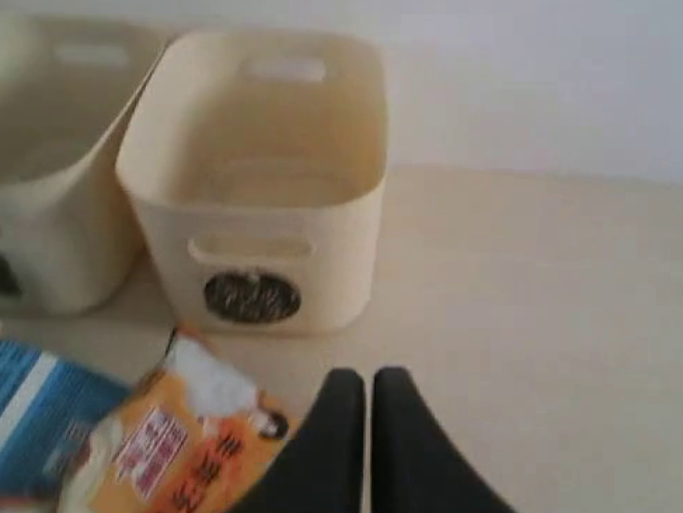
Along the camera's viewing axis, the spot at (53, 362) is 44.0cm out.
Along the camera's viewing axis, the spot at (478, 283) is 56.8cm out.
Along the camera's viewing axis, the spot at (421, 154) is 66.9cm out.
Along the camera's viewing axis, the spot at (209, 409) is 41.2cm out.
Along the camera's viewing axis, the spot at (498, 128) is 63.2cm out.
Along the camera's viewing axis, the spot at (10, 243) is 47.2cm out.
